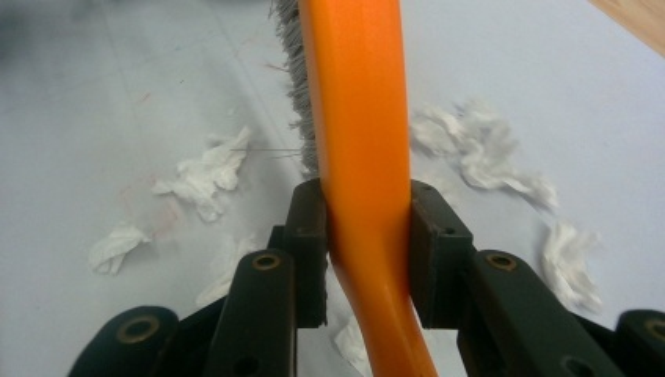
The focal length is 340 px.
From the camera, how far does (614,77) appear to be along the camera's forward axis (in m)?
0.263

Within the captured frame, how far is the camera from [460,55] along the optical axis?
0.278m

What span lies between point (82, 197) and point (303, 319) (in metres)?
0.225

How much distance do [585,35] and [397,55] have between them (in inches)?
11.79

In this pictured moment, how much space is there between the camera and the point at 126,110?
263 millimetres

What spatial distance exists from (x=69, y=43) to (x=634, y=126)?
1.499ft

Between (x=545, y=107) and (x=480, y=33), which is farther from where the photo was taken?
(x=480, y=33)

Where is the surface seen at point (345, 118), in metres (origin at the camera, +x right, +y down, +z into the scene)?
(0.003, -0.017, 0.081)

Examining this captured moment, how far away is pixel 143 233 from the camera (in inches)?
8.46

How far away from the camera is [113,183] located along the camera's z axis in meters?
0.235

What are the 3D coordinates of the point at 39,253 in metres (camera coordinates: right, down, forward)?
(-0.184, 0.041, 0.214)

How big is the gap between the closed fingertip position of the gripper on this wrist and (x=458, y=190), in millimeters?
134

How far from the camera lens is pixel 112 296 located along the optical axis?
0.201m

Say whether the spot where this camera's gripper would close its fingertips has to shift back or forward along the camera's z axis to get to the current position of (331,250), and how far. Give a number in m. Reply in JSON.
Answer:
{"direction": "back", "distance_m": 0.018}

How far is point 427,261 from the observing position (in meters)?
0.077

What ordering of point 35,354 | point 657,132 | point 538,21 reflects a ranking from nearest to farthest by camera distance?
1. point 35,354
2. point 657,132
3. point 538,21

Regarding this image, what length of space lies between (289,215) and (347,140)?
0.076 ft

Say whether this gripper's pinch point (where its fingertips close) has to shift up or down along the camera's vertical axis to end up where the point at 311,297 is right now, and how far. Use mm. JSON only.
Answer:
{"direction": "down", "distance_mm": 18}

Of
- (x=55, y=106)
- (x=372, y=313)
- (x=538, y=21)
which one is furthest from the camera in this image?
(x=538, y=21)

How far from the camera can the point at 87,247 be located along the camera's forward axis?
21.5cm

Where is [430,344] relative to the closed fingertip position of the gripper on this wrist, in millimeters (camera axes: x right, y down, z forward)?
(45, 79, 74)

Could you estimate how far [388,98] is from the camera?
0.081 meters

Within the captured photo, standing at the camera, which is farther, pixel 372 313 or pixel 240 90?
pixel 240 90

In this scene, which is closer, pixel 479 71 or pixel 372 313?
pixel 372 313

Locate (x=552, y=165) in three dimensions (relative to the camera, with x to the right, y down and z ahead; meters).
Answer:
(0.151, -0.015, 0.231)

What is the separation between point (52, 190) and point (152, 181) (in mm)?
69

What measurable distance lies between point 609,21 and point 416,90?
0.614 ft
